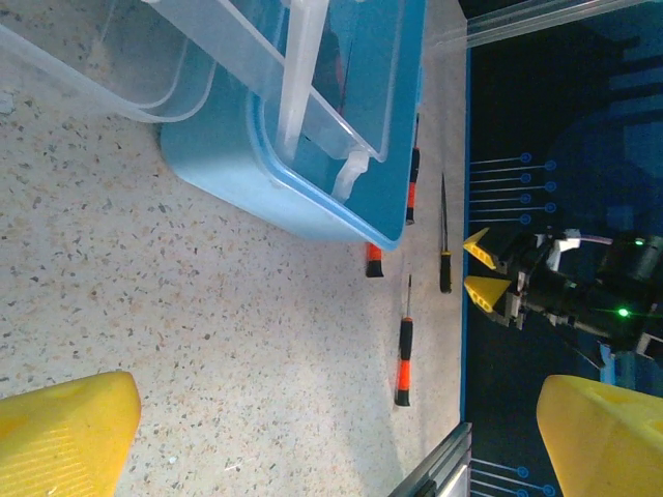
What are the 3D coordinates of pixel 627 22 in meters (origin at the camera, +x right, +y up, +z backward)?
(0.477, 0.364, -0.645)

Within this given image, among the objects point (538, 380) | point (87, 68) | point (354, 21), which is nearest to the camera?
point (87, 68)

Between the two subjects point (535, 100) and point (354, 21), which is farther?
point (535, 100)

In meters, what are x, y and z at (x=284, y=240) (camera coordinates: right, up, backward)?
(-0.032, 0.005, -0.280)

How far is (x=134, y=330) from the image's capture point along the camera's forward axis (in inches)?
7.33

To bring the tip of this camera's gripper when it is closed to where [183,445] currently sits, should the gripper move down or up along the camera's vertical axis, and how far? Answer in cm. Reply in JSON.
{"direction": "down", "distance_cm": 6.9}

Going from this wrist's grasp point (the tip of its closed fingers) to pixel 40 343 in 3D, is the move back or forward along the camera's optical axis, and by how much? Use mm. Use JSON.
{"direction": "forward", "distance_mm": 61}

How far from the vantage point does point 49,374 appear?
0.16 metres

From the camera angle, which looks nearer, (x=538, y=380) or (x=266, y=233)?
(x=266, y=233)

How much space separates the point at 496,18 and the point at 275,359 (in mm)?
748

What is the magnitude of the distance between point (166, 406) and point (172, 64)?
0.565ft

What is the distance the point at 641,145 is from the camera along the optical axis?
0.62 m

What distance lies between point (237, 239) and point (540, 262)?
391mm

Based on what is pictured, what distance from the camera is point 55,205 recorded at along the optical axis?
0.16m

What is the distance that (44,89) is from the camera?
0.506 ft

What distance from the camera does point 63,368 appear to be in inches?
6.31

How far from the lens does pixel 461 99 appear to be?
68.5 centimetres

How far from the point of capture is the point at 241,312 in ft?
0.80

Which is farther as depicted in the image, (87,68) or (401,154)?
(401,154)

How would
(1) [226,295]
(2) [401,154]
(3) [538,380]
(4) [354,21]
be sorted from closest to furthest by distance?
(1) [226,295], (2) [401,154], (4) [354,21], (3) [538,380]

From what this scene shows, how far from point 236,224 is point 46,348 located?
11.5 centimetres

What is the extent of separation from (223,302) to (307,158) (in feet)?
0.39

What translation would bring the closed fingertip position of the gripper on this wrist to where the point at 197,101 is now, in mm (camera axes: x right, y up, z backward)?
(-50, 88, -53)

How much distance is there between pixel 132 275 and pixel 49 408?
12.2 cm

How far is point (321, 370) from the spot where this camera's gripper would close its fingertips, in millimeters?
233

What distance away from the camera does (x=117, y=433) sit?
0.281ft

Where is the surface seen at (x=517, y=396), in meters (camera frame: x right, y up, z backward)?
(0.316, -0.252, -0.679)
